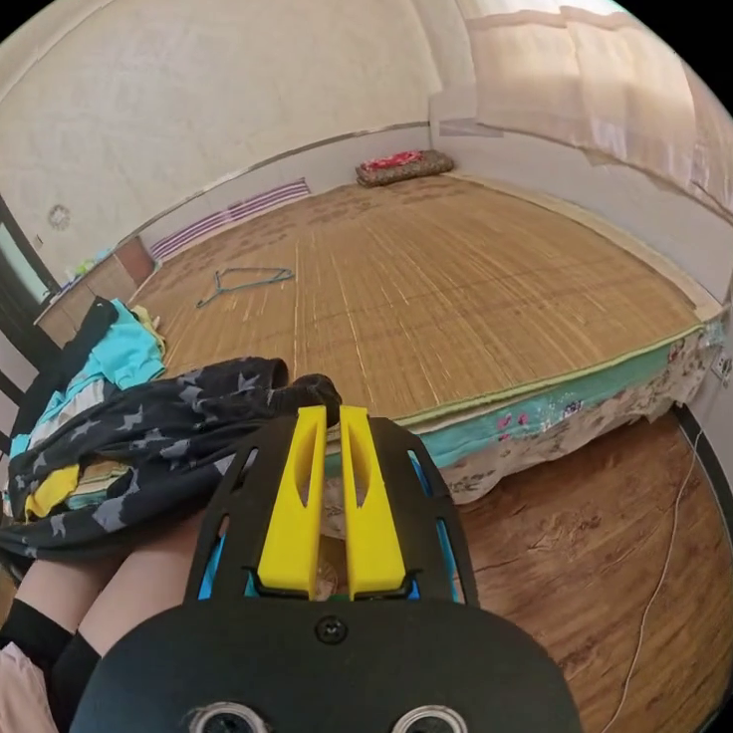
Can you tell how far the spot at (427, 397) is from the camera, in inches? 13.4 in
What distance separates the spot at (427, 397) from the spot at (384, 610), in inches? 12.1 in
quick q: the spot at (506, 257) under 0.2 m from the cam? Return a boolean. false
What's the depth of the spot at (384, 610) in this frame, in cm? 4.1 cm
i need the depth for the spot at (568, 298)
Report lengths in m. 0.434 m
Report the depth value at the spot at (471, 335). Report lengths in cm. 41.0 cm
